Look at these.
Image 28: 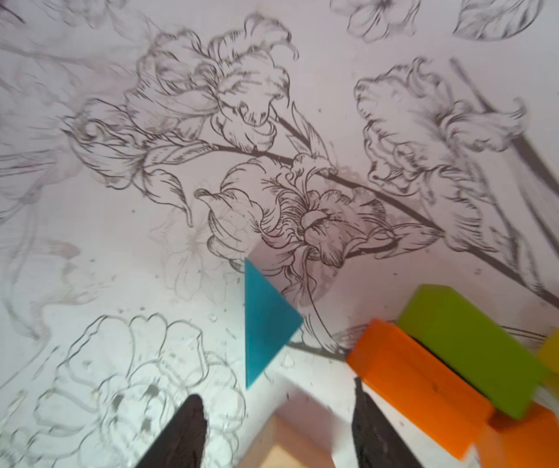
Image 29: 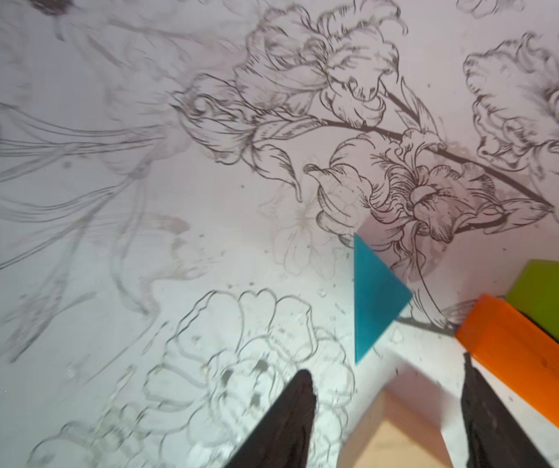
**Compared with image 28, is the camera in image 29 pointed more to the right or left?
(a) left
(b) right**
a

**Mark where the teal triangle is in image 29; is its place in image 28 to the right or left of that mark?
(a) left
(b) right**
a

